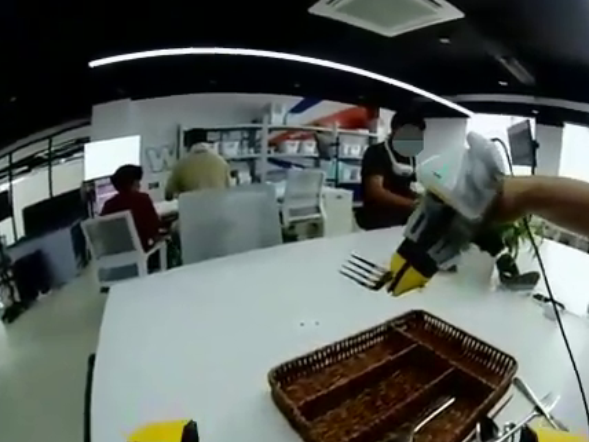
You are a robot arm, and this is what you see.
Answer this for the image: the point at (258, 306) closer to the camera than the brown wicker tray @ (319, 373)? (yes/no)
No

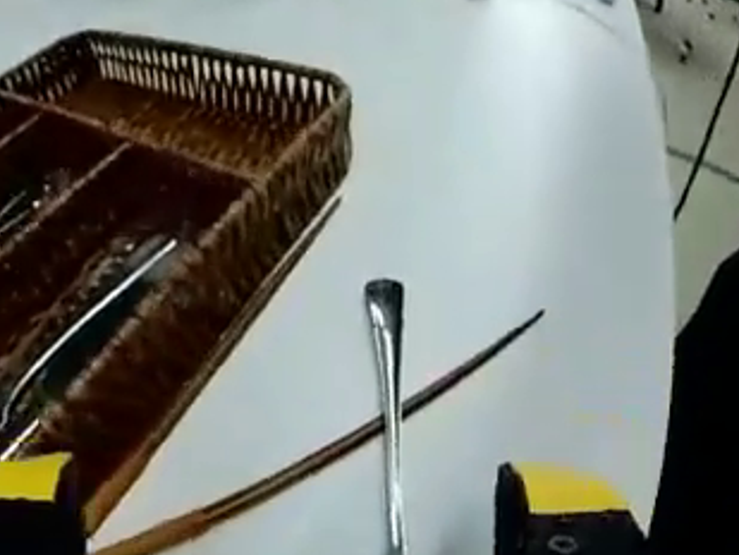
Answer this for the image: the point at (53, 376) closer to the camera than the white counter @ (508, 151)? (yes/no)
Yes

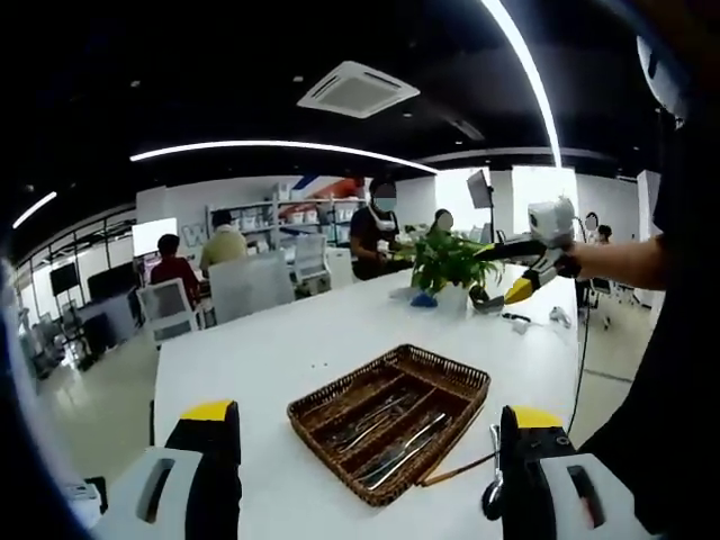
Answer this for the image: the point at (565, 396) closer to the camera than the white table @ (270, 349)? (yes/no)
Yes

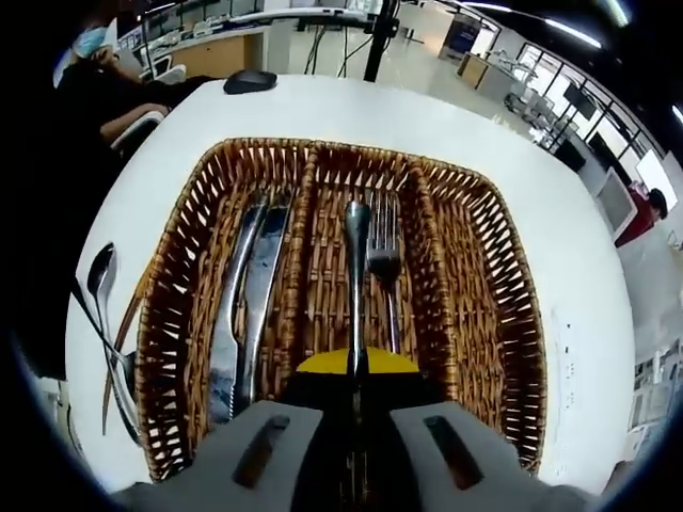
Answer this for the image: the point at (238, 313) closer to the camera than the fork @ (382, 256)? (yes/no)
Yes

